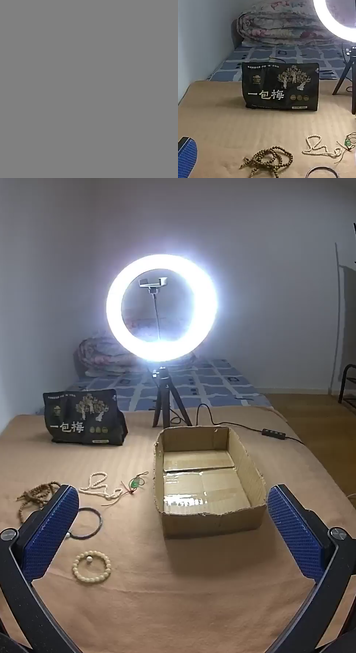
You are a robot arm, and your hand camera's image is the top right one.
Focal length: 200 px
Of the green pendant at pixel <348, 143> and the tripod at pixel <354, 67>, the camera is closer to the green pendant.
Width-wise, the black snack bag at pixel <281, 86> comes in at 5.6 inches.
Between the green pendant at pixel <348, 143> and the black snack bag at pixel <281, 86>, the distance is 10.2 inches.
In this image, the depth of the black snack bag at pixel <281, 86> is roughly 23.0 inches.
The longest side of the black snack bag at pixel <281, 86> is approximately 9.1 inches.
